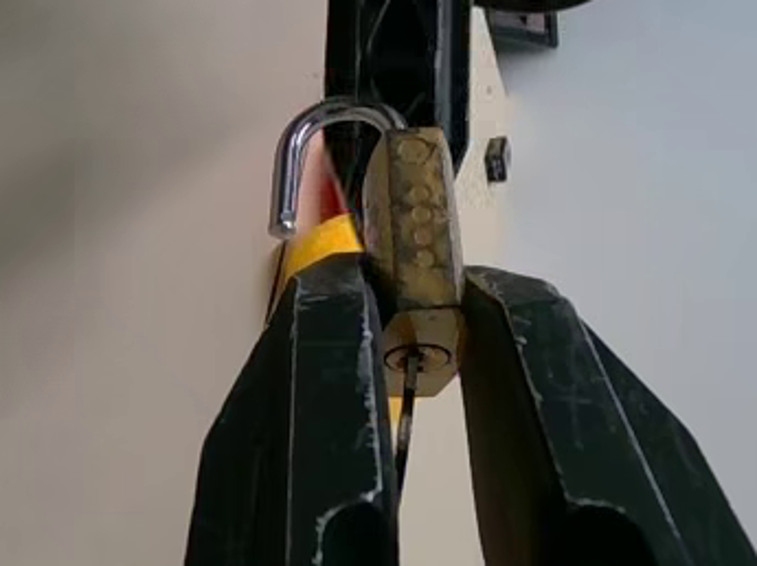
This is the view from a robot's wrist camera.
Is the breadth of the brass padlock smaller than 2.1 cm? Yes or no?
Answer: Yes.
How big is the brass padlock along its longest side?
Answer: 3.6 cm.
